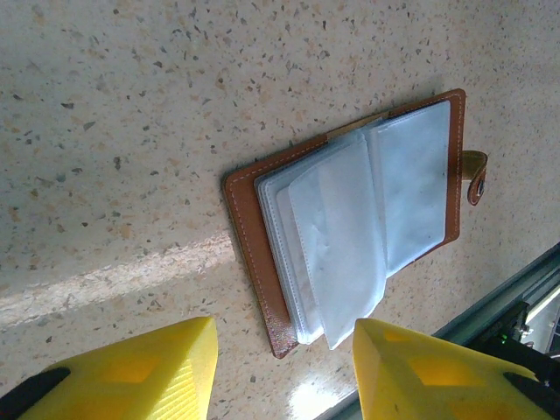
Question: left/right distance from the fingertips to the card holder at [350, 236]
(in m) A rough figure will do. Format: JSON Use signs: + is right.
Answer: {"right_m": 0.03}

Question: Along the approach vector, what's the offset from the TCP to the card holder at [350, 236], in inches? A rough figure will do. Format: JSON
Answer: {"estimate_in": 3}

